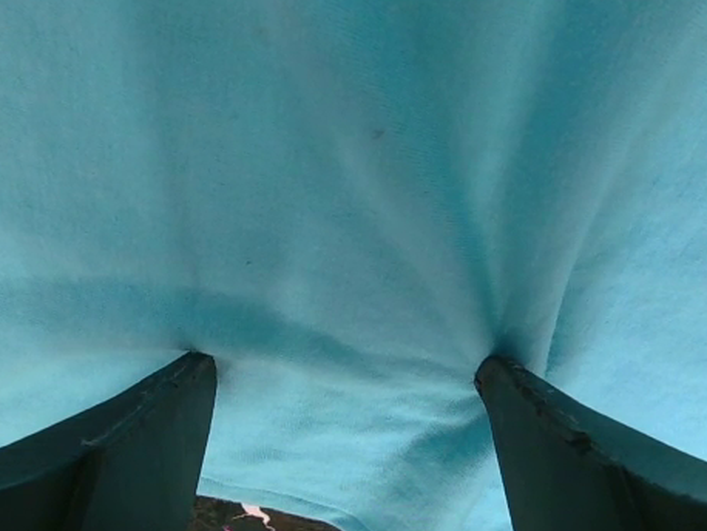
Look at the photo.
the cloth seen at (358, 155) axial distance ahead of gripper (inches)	0.5
